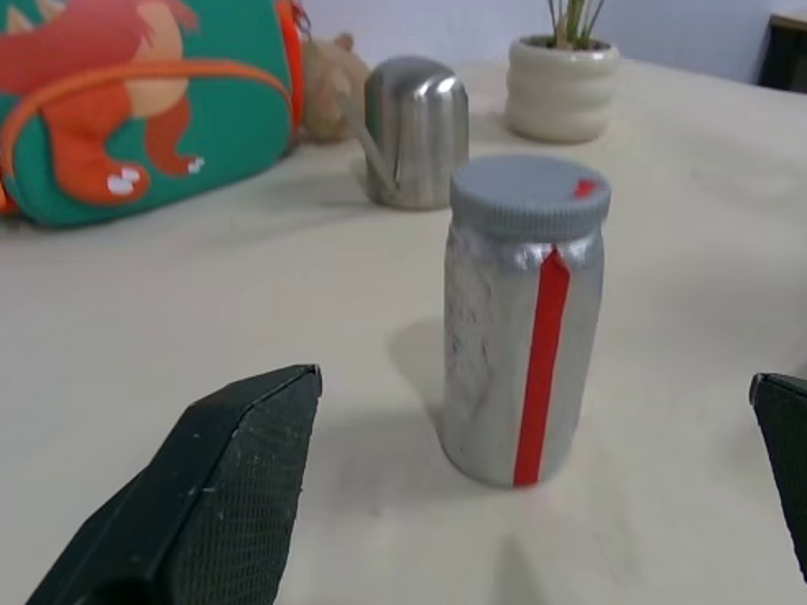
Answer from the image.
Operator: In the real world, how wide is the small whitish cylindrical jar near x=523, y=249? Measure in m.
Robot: Approximately 0.050 m
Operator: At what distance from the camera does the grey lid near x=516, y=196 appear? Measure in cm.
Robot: Approximately 19.2 cm
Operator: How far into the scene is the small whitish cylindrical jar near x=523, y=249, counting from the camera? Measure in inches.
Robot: Approximately 7.5 in
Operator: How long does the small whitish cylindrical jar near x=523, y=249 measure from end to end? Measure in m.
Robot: Approximately 0.119 m
